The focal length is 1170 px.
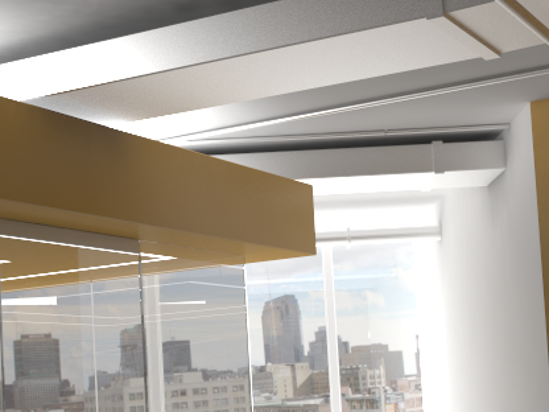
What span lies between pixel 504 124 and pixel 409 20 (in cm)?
522

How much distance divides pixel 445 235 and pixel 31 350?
853 centimetres

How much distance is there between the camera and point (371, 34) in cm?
709

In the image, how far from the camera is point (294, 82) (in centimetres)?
807

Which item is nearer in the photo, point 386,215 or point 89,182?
point 89,182

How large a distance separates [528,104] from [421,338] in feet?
26.5

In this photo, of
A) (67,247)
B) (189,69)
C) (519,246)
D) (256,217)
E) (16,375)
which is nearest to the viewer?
(189,69)

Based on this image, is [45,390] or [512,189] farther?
[512,189]

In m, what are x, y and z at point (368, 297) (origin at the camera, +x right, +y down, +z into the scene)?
(1.52, 1.48, 18.77)

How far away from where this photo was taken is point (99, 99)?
8284 mm

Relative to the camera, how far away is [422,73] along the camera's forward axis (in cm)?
982

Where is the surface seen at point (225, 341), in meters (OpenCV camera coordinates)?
(-0.46, 1.26, 10.82)

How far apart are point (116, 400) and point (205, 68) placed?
10.0 ft

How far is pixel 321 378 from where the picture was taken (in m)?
18.5

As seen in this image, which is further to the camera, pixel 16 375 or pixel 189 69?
pixel 16 375

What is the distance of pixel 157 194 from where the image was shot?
365 inches

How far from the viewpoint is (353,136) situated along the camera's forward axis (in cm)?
1186

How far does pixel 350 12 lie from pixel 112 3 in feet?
5.42

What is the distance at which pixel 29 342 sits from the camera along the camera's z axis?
8.47m

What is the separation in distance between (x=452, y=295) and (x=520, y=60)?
6.44 metres

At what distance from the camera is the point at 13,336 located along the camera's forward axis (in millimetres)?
8329

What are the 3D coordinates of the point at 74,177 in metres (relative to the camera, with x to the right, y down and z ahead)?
(-1.42, -0.20, 8.39)

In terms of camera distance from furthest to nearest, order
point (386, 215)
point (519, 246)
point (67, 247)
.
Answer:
1. point (386, 215)
2. point (519, 246)
3. point (67, 247)
